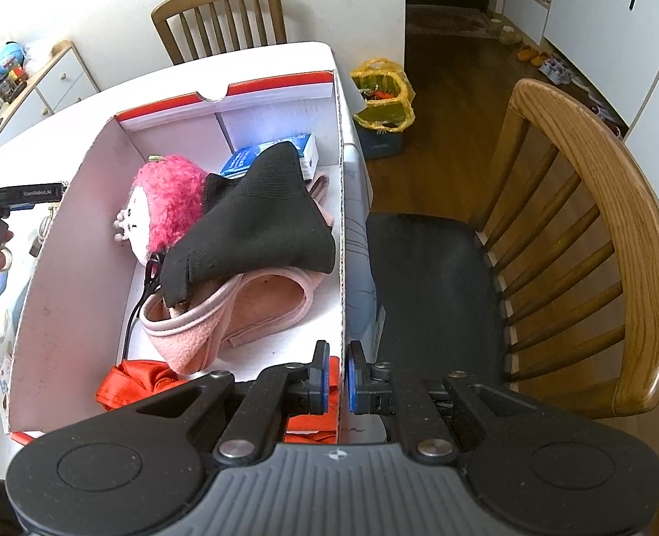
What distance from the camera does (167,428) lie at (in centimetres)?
6.2

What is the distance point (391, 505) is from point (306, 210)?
183 mm

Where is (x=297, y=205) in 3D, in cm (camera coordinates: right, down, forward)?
(-2.0, -4.0, 20.8)

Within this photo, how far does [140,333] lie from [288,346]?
13.2 cm

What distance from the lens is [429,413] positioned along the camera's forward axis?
0.236ft

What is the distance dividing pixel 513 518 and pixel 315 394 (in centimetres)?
7.2

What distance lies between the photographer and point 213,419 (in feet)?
0.245

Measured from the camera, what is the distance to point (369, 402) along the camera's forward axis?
0.325 feet

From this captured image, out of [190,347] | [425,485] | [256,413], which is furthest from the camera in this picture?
[190,347]

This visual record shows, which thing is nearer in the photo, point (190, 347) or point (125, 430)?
point (125, 430)

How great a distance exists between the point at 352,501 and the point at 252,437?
2.7 centimetres

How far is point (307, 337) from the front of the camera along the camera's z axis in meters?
0.233

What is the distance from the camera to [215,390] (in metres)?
0.083

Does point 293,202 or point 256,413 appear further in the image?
point 293,202

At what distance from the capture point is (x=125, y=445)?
53 mm

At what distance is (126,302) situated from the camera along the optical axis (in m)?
0.255

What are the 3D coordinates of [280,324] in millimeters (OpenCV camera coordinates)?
(-35, 40, 232)

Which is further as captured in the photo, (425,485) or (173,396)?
(173,396)

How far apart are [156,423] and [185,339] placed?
13.2 cm

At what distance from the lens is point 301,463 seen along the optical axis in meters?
0.056

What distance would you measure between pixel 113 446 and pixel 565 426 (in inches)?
3.96

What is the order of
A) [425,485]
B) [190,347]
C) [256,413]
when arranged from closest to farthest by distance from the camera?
1. [425,485]
2. [256,413]
3. [190,347]

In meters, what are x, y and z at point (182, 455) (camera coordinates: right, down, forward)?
(-0.030, 0.037, 0.054)
